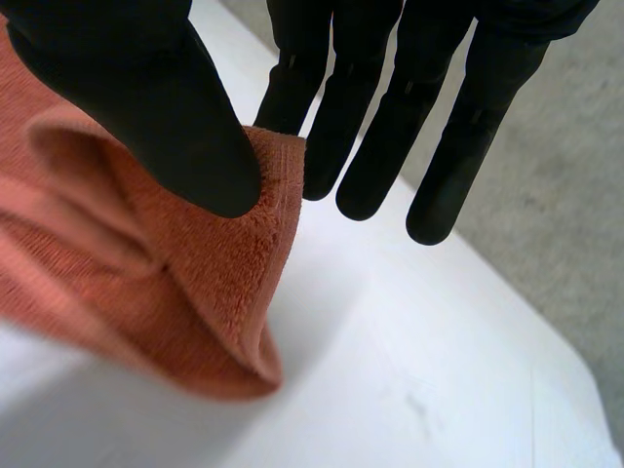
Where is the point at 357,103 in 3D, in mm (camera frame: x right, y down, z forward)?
(17, -44, 132)

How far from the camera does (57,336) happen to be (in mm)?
161

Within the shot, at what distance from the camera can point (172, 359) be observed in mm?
184

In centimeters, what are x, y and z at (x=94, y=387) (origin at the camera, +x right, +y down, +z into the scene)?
(-8.8, 6.4, 15.6)

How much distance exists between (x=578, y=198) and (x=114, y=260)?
574mm

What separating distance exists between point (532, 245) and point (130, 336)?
568 mm

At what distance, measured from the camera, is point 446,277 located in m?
0.441

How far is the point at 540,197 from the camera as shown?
1.780 ft

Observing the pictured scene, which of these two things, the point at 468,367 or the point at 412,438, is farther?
the point at 468,367

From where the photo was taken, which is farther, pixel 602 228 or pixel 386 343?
pixel 602 228

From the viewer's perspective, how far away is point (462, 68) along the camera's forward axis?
54.2 centimetres

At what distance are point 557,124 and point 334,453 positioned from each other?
1.684 feet

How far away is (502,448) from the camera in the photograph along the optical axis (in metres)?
0.290

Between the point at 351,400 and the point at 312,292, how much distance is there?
0.080 m

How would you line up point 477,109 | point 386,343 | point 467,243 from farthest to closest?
point 467,243 > point 386,343 > point 477,109

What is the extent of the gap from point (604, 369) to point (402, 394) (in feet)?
1.600

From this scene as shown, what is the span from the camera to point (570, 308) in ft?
1.846

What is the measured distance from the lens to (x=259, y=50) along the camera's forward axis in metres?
0.637

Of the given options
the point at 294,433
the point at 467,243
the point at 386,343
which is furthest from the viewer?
the point at 467,243

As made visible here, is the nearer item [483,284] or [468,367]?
[468,367]

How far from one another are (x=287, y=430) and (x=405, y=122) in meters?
0.160

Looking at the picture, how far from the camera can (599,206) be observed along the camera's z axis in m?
0.511

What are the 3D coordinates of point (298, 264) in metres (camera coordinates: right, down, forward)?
(-0.007, 0.026, 0.296)
